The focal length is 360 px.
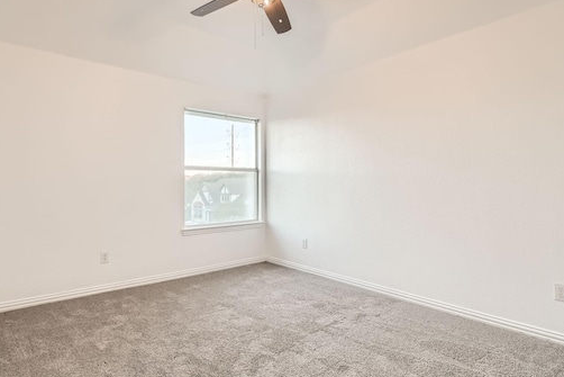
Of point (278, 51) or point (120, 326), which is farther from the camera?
point (278, 51)

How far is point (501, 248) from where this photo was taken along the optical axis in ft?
9.78

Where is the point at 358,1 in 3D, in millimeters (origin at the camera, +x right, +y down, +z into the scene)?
(647, -1582, 3122)

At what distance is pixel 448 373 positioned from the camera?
2.22 m

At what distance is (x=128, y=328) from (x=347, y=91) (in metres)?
3.17

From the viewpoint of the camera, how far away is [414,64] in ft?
11.5

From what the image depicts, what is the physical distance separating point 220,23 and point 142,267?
8.81 ft

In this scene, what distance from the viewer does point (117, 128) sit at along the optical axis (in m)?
3.72

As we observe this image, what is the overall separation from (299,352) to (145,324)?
1269 millimetres

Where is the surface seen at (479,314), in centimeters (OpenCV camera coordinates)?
(164, 105, 310)

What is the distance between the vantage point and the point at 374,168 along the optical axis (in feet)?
12.6

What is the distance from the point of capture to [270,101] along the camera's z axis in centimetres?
504

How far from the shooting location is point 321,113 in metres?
4.36

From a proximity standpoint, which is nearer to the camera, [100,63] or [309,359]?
[309,359]

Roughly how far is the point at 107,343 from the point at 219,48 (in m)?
3.04

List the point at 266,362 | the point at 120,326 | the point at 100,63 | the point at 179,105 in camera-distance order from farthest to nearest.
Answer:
the point at 179,105 > the point at 100,63 > the point at 120,326 > the point at 266,362

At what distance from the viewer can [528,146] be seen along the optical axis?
283 centimetres

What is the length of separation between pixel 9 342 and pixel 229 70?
3369mm

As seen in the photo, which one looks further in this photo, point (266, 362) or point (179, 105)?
point (179, 105)

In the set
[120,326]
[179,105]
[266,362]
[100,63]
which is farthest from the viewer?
[179,105]

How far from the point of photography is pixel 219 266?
4619 millimetres

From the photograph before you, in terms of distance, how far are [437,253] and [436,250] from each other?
0.10ft

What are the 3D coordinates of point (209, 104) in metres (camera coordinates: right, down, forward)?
(-0.91, -1.05, 4.48)
